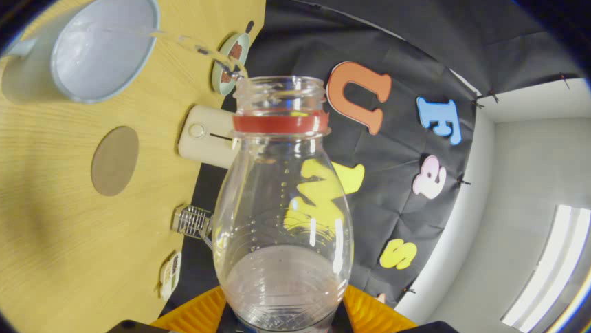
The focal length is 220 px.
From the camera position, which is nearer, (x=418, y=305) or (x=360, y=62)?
(x=360, y=62)

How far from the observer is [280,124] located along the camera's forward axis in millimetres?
78

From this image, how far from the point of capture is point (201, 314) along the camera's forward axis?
0.084 m

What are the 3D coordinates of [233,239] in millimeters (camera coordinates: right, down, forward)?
(-24, 33, 83)

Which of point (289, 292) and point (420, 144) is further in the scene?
point (420, 144)

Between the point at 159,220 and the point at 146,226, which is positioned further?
the point at 159,220

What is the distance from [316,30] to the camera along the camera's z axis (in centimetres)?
82.9

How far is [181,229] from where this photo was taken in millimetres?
494

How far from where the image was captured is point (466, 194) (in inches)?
48.90

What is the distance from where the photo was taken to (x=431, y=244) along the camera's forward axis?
1138 millimetres

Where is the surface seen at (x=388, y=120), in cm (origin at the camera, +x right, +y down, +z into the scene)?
(43.9, -25.9, 99.1)

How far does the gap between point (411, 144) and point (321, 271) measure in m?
1.136

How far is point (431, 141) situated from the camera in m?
1.086

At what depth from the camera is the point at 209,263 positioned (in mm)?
775

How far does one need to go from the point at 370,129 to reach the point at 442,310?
1.813 m

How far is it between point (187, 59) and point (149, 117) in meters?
0.152

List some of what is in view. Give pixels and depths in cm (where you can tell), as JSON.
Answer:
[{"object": "pale blue cup", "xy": [102, 46]}, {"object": "cream-coloured box", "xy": [205, 135], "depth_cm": 45.0}, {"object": "clear plastic bottle", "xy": [283, 228]}, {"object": "wooden table", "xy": [45, 236]}, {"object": "round brown coaster", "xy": [114, 160], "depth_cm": 23.5}, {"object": "long strip light", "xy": [549, 270]}]

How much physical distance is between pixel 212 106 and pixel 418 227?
1.195m
